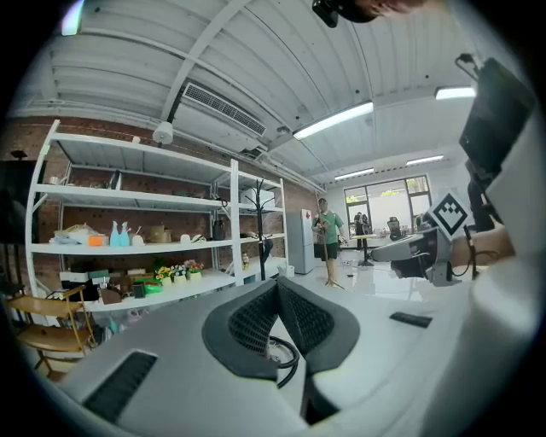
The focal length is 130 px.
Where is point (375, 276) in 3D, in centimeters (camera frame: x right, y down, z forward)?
(205.2, 119.9, 213.6)

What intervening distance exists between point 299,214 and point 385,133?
273.0 cm

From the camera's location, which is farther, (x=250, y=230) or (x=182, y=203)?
(x=250, y=230)

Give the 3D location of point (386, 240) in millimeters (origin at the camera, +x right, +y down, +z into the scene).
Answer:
(4441, 861, 4208)

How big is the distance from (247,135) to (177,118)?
1052 millimetres

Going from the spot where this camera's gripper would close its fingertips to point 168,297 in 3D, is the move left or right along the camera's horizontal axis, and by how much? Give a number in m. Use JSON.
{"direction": "left", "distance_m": 0.915}

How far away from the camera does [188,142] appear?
1610 mm

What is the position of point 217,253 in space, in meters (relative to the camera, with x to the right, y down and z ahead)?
(-0.873, 0.509, 1.783)

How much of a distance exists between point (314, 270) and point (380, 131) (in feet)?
11.780

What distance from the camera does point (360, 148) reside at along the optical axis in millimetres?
2726

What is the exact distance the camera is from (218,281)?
123.9 cm

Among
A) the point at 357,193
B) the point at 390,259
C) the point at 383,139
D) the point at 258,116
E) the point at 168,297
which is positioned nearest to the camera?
the point at 390,259

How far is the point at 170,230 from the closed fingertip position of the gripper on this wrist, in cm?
150.2

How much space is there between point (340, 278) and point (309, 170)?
328.6 centimetres

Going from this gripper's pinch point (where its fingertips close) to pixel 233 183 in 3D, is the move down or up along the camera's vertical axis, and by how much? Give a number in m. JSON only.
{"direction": "up", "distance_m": 0.470}

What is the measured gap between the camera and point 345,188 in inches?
203.16

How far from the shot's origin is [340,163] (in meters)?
3.399

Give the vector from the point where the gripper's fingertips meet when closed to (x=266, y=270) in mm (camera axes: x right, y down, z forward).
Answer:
(-203, 1030, 2449)

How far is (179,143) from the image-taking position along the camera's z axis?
4.907 ft

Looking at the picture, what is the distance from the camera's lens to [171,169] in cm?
121.9

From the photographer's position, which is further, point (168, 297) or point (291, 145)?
point (291, 145)

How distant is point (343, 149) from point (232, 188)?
294.8 centimetres

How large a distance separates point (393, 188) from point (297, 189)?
4158mm

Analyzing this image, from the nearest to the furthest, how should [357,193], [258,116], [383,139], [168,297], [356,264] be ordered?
1. [168,297]
2. [258,116]
3. [383,139]
4. [356,264]
5. [357,193]

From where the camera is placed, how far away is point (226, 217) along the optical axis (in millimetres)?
2099

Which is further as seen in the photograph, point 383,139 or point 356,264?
point 356,264

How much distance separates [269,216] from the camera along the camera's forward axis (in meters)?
2.959
